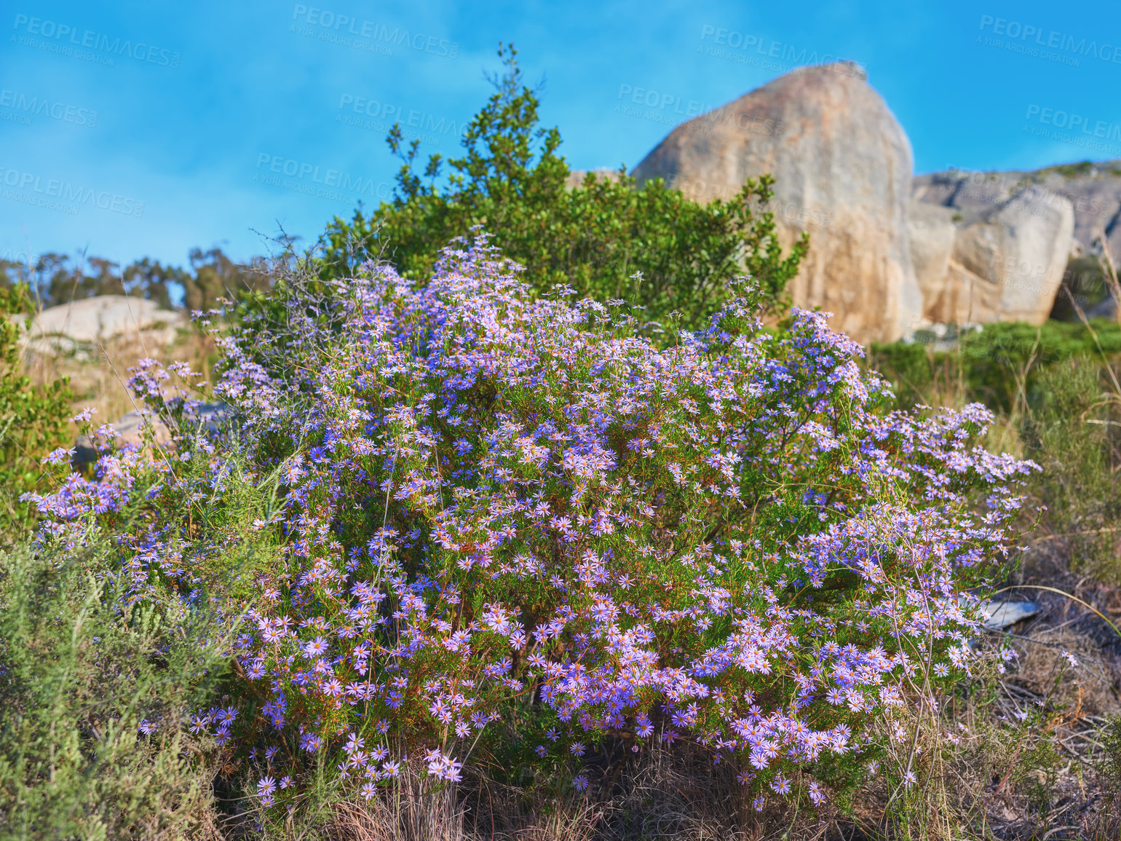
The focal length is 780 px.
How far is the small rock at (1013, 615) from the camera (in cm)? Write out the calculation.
Edge pixels: (981, 610), (1039, 609)
True span: about 34.6 cm
Span in the image = sqrt((1039 - 981)^2 + (610 - 609)^2) = 58 px
Distance from the camera = focal length * true span / span in the image = 780 * 34.6 / 58 = 465.3 cm
